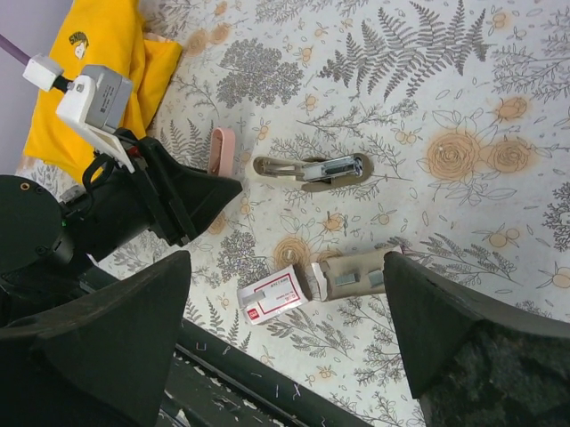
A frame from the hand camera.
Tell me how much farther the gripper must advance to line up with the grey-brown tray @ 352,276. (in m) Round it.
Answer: approx. 0.07 metres
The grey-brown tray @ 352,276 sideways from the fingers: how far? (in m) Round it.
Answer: right by 0.06 metres
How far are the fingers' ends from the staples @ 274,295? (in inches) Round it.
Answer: approx. 7 inches
